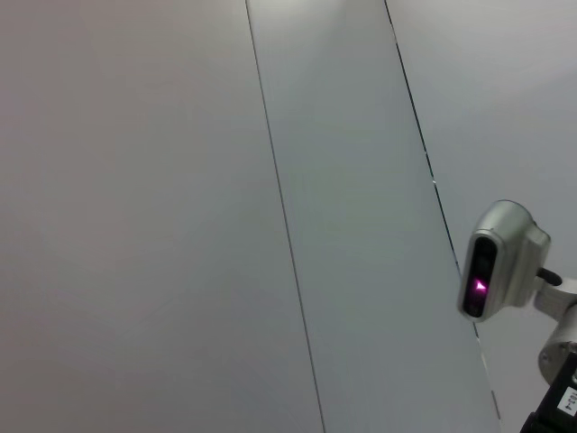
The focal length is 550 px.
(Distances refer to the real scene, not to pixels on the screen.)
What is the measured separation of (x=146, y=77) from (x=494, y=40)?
19.91 inches

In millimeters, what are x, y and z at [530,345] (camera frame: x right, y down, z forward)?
(340, 175, 761)

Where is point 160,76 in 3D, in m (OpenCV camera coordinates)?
(-0.115, -0.135, 0.522)

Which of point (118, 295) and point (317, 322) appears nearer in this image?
point (118, 295)

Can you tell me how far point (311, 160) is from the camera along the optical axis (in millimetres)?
652

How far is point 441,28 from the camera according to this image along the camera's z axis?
0.820 meters

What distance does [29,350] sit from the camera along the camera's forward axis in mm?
362

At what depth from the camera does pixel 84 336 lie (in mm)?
390

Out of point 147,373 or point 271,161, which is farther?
point 271,161

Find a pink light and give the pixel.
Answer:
[480, 287]

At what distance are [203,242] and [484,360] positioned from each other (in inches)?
19.92

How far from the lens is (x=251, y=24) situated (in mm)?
648

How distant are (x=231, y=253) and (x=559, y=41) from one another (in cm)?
52.5

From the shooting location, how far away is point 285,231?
57.5cm

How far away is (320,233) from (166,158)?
0.685 feet

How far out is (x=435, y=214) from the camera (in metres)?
0.812

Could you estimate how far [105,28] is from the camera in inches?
19.42
